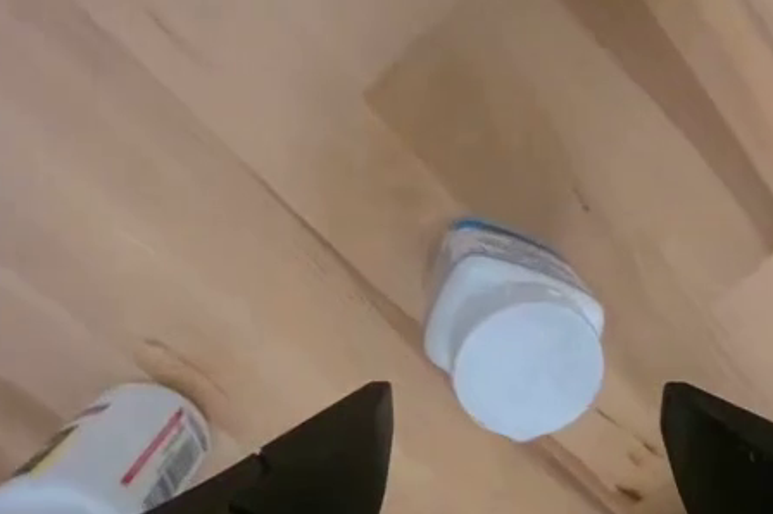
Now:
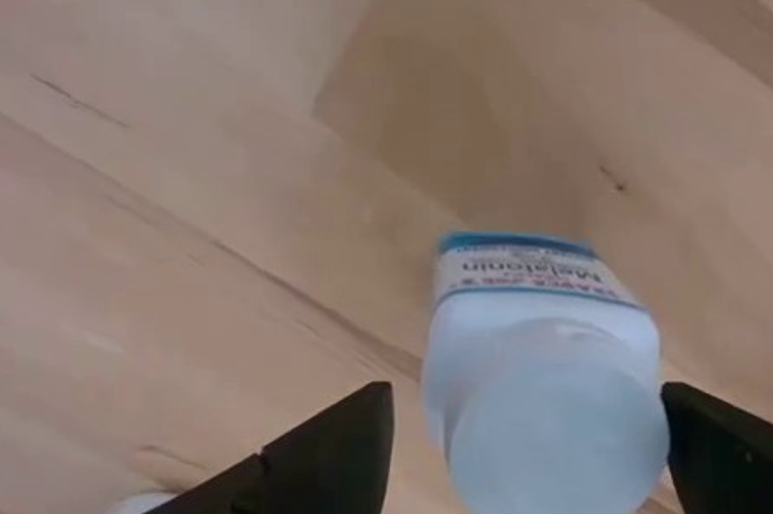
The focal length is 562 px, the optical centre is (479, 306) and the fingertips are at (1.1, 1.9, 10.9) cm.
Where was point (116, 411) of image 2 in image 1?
[134, 304]
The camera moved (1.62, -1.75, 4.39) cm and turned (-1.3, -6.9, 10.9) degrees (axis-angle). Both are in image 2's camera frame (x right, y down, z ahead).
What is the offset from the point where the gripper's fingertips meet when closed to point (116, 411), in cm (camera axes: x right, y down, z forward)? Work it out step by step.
In image 1: (134, 304)
Lens distortion: small
With the camera's turn undone = (134, 304) rotated by (1.3, 6.9, -10.9) degrees = (225, 347)
Disparity in x = 225 − 116 = 109 px
Pixels from centre = 225 − 479 = -254 px
Depth = (focal length × move right − pixels from centre × move ahead) ÷ disparity = (562 × 1.62 − (-254) × 4.39) ÷ 109 = (910.44 − (-1115.06)) ÷ 109 = 2025.5 ÷ 109 = 18.6 cm
Right of the camera = (x − centre x) × depth ÷ focal length = (116 − 479) × 18.6 ÷ 562 = -12.0 cm
Down from the camera = (y − centre y) × depth ÷ focal length = (411 − 306) × 18.6 ÷ 562 = 3.5 cm
From the fingertips = (right, down, depth) − fingertips = (-12.0, 3.5, 18.6) − (1.1, 1.9, 10.9) = (-13.1, 1.6, 7.7) cm
Would closing now pinch that exact spot? no
